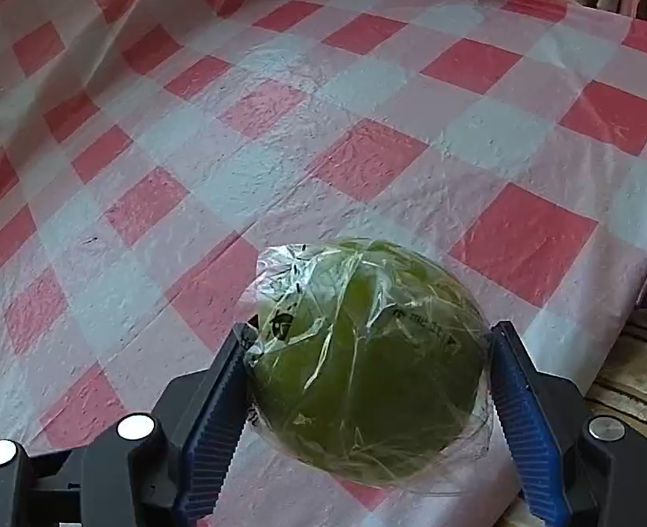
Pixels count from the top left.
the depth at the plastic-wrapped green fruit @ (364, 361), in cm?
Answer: Approx. 9.4 centimetres
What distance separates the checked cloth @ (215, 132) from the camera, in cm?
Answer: Approx. 35.3 centimetres
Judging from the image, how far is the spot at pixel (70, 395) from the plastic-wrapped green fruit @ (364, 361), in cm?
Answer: Approx. 23.1 centimetres
